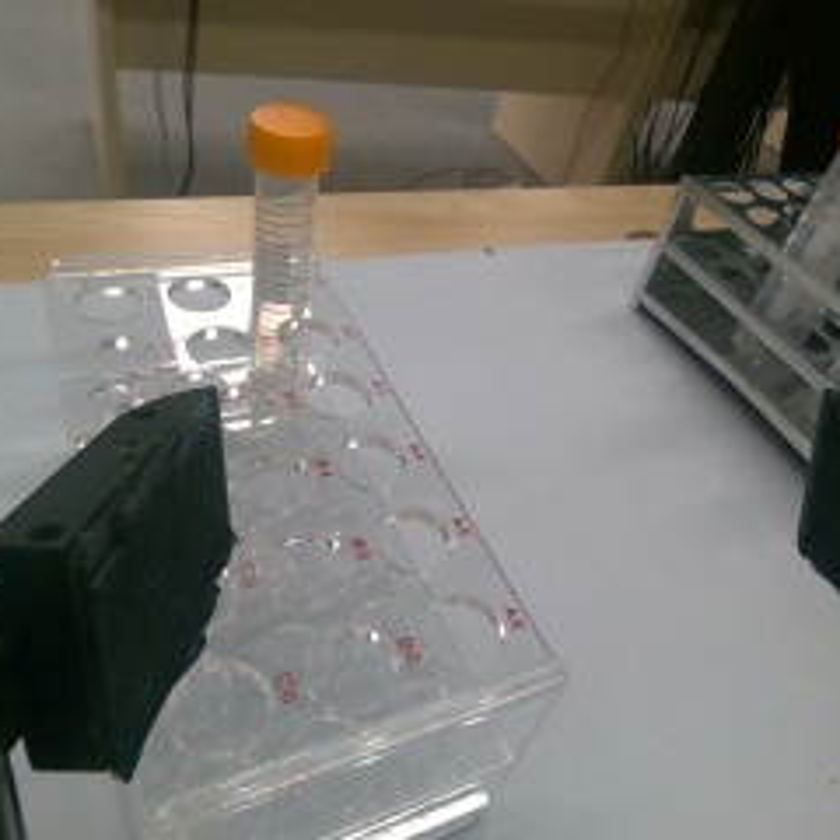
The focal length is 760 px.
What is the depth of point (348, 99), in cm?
229.4
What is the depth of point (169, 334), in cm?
20.0
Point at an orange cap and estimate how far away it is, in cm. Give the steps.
Location: (292, 138)
Edge pixels: (250, 141), (330, 141)
Size in pixels = 330 - 250 = 80 px
Physical size ~ 2.0 cm
Distance from the camera = focal length * physical size / size in pixels = 760 * 2.0 / 80 = 19.0 cm
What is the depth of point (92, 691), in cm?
6.6
